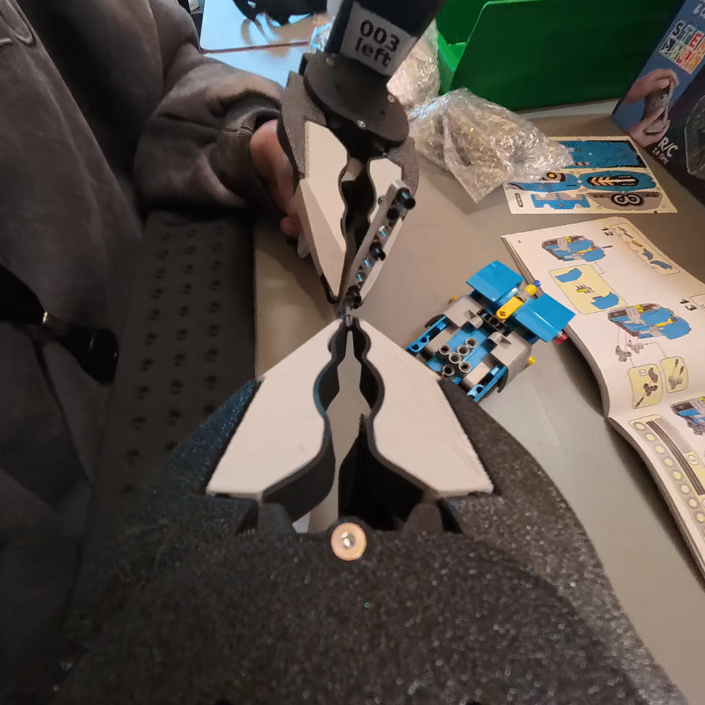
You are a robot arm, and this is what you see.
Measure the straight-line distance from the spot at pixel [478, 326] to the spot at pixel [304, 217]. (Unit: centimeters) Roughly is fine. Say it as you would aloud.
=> thirteen centimetres
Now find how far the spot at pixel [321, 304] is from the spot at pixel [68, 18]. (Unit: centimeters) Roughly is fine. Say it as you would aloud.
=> twenty-six centimetres
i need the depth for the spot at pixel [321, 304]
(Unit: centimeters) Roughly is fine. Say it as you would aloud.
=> twenty-six centimetres
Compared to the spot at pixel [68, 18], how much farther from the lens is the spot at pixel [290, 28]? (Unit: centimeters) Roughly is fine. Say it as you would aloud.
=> twenty-nine centimetres
